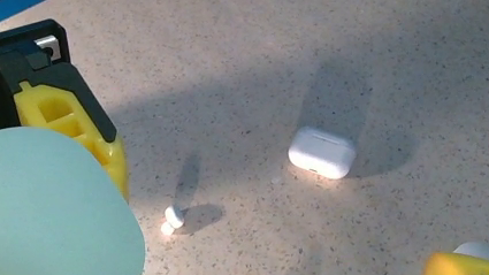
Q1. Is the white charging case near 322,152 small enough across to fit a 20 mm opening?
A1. No.

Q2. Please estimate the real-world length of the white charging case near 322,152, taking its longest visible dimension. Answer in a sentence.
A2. End to end, the white charging case near 322,152 spans about 57 mm.

